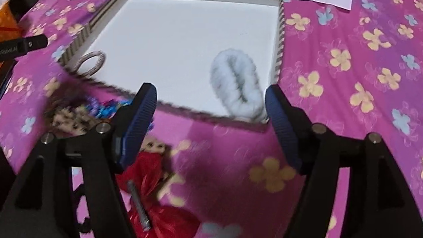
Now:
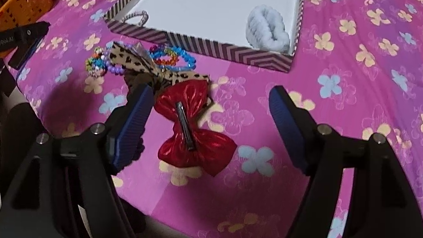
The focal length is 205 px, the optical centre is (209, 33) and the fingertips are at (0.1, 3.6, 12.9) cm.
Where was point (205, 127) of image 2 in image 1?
[165, 201]
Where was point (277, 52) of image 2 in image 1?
[246, 118]
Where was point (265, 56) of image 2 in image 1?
[232, 121]
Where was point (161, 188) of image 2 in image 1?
out of view
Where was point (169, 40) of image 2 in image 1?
[121, 96]
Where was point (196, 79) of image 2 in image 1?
[149, 151]
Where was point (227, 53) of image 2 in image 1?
[186, 115]
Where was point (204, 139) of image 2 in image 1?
[162, 217]
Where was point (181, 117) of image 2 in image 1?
[134, 197]
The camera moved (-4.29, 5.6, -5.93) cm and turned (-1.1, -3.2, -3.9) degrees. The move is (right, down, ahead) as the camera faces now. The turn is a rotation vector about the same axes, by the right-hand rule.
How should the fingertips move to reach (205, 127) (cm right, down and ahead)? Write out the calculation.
Same point in image 1: (165, 201)
Lens distortion: too large to triangulate
Estimated depth ≈ 21.9 cm
Right of the camera ≈ -0.4 cm
Down from the camera ≈ 10.8 cm
From the fingertips = (right, down, depth) - fingertips = (-0.4, 10.8, 21.9) - (0.1, 3.6, 12.9) = (-0.5, 7.2, 9.0) cm
Is that point where the fingertips would close? no
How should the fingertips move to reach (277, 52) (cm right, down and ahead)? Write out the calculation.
Same point in image 1: (246, 118)
Lens distortion: too large to triangulate
Estimated depth ≈ 23.5 cm
Right of the camera ≈ 8.2 cm
Down from the camera ≈ 2.2 cm
From the fingertips = (right, down, depth) - fingertips = (8.2, 2.2, 23.5) - (0.1, 3.6, 12.9) = (8.1, -1.4, 10.6) cm
Is that point where the fingertips would close? no
